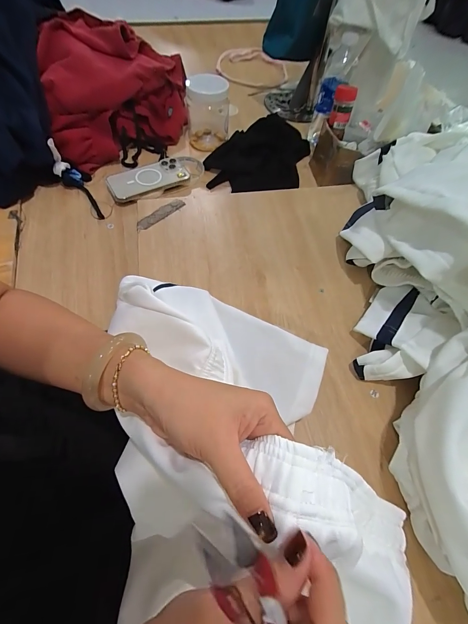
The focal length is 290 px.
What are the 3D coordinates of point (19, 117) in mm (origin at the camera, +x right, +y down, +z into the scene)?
(-383, -347, 517)

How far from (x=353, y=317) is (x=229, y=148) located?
0.475 m

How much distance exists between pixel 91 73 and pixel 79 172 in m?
0.186

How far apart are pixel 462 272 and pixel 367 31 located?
0.574 m

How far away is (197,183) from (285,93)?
0.451m

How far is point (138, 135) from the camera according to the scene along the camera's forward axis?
0.656 m

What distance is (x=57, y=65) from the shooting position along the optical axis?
542 millimetres

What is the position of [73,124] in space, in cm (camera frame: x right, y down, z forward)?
(-32.3, -37.7, 58.3)

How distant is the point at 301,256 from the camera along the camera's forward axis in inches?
19.31

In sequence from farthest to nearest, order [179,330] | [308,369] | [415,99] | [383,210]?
[415,99]
[383,210]
[308,369]
[179,330]

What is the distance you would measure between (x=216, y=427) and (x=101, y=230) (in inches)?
19.21

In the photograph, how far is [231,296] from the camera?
451mm

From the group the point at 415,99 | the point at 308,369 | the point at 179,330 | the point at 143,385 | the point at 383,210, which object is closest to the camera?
the point at 143,385

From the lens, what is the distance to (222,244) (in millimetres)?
492

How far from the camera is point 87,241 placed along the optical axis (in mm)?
532

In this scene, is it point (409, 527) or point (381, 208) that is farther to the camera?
point (381, 208)

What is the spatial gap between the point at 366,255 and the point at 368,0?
1.641 ft

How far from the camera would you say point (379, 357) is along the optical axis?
37.0 centimetres

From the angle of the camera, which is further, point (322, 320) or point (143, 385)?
point (322, 320)

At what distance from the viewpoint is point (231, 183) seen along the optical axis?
0.650 metres

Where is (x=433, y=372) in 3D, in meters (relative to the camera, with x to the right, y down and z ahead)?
(0.220, 0.067, 0.320)

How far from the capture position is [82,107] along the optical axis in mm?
574

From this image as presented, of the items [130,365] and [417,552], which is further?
[417,552]
